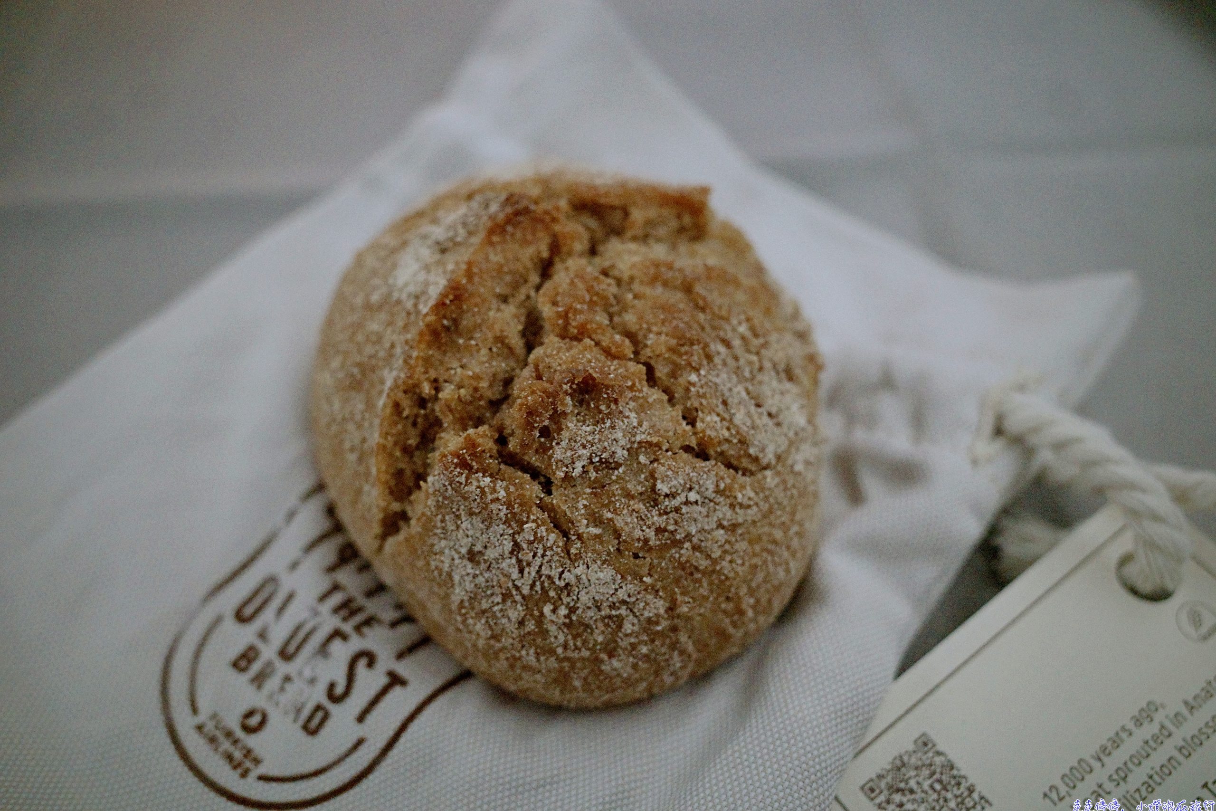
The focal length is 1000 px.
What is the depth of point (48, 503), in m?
0.17
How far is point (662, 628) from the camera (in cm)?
14.3
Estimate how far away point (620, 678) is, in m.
0.14
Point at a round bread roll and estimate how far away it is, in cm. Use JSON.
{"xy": [574, 433], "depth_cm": 14.1}
